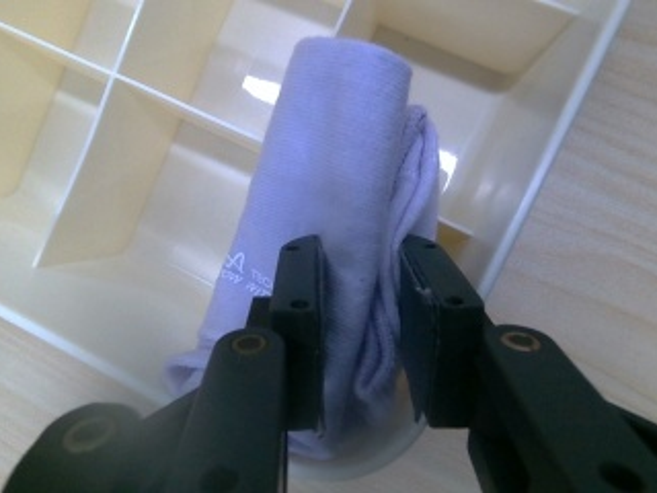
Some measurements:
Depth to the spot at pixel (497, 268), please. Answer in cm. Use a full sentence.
Relative to the camera, the spot at pixel (497, 268) sits at a depth of 8.6 cm.

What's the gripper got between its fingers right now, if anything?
It has a rolled-up lavender fabric item between its fingers.

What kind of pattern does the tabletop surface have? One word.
Woodgrain

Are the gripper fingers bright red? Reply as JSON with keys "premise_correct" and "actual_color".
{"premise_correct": false, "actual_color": "black"}

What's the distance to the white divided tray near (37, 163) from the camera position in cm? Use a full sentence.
The white divided tray near (37, 163) has a depth from the camera of 18.8 cm.

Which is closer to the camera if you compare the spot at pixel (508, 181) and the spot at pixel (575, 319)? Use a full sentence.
Of the spot at pixel (508, 181) and the spot at pixel (575, 319), the one in front from the camera's view is the spot at pixel (508, 181).

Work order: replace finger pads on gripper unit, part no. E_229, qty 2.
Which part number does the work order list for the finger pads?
Part no. E_229

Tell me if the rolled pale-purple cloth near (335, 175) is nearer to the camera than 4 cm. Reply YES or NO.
NO

